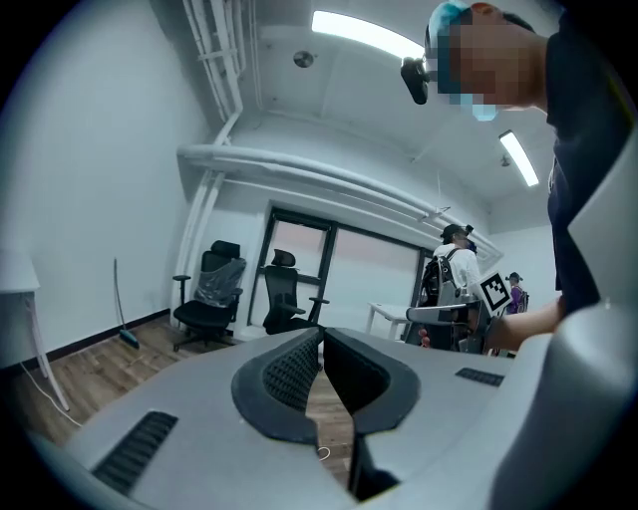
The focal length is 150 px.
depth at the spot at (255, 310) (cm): 203.6
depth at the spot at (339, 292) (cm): 223.4
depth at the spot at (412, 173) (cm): 207.6
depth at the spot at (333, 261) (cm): 225.2
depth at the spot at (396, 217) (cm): 204.7
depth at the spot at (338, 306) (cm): 221.7
